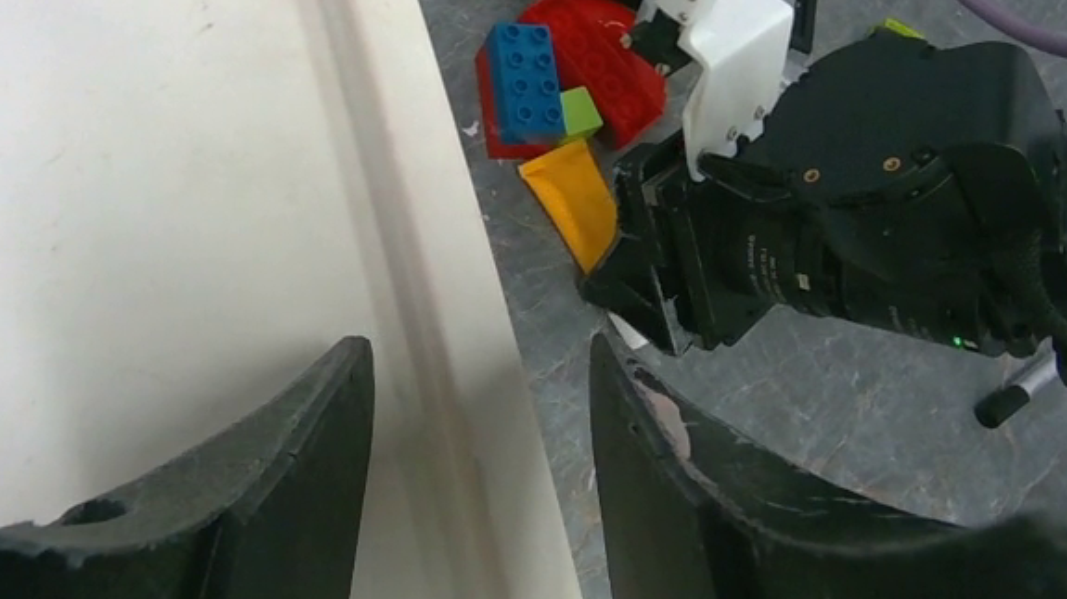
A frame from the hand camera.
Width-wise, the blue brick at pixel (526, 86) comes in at 3.6 cm.
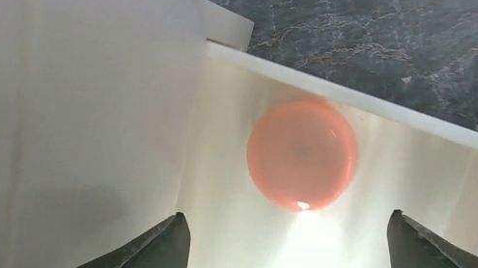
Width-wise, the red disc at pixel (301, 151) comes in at 5.6 cm.
